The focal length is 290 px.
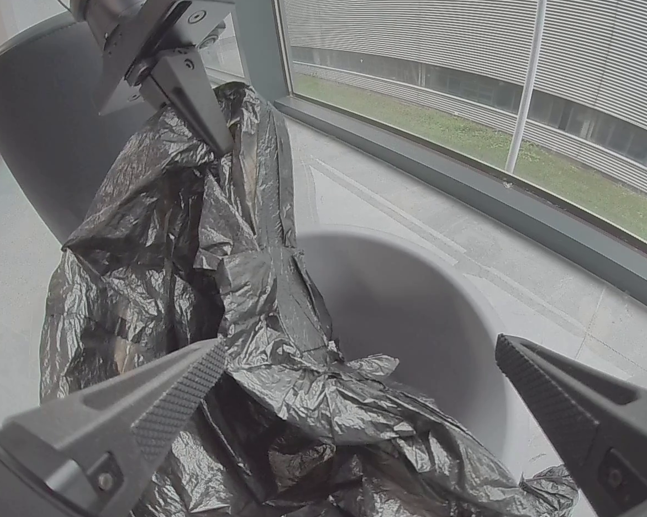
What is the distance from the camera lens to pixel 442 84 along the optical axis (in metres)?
0.497

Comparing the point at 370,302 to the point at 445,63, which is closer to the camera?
the point at 370,302

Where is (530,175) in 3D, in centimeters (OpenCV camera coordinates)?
(40.7, -14.7, 45.5)

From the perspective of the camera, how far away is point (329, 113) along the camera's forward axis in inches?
31.81

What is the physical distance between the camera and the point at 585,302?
13.49 inches

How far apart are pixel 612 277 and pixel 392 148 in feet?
1.724

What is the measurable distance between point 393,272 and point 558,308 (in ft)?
1.125

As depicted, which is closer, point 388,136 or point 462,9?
point 462,9

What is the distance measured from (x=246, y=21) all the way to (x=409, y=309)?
1.019m

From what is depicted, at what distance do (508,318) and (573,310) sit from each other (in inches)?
4.39

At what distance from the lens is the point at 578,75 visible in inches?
10.96

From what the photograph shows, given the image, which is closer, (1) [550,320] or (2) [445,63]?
(1) [550,320]

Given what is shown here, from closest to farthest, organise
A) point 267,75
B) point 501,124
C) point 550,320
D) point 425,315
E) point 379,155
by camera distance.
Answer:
point 425,315
point 550,320
point 501,124
point 379,155
point 267,75

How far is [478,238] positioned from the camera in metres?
0.468

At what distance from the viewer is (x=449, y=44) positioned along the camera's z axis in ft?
1.397

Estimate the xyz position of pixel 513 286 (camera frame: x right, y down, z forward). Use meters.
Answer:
(0.295, 0.055, 0.396)

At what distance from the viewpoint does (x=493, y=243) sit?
0.454 m

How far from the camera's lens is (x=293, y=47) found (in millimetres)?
813

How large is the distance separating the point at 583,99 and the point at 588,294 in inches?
12.63

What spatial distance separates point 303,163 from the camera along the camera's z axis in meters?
0.714

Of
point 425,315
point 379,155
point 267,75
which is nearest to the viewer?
point 425,315

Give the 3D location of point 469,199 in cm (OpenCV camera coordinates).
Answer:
(29.2, -11.0, 51.3)

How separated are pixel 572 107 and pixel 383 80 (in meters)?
0.450
